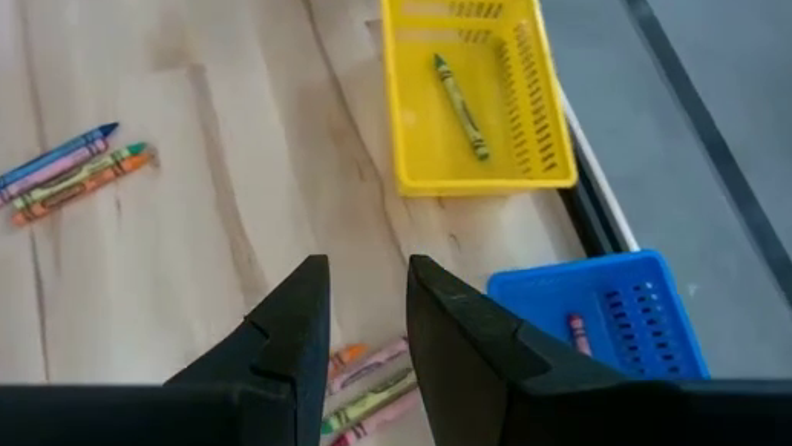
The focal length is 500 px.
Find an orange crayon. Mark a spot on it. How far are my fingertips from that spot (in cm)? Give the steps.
Where the fingertips would meet: at (383, 287), depth ~ 10.9 cm
Orange crayon: at (36, 210), depth ~ 31.6 cm
Ahead = object depth - fingertip depth = 31.6 - 10.9 = 20.7 cm
Right of the fingertips ~ -20.2 cm
Down from the fingertips ~ -1.3 cm
Straight-line distance = sqrt(ahead**2 + right**2 + down**2) = sqrt(20.7**2 + (-20.2)**2 + (-1.3)**2) = 29.0 cm
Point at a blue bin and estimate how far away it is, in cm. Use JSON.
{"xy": [615, 288], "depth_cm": 32.6}
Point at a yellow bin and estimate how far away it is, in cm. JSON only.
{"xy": [468, 23], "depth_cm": 37.6}
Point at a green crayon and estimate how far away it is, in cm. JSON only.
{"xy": [454, 94], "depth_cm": 37.3}
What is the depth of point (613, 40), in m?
1.479
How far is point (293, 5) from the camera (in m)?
0.398
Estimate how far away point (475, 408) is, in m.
0.071
